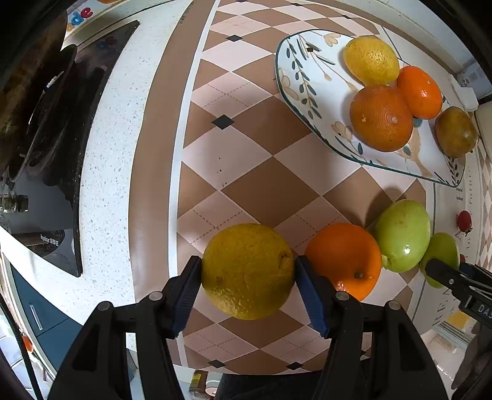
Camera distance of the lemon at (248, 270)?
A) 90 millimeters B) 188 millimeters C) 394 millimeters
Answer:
A
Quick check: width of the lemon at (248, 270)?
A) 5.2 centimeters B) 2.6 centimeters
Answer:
A
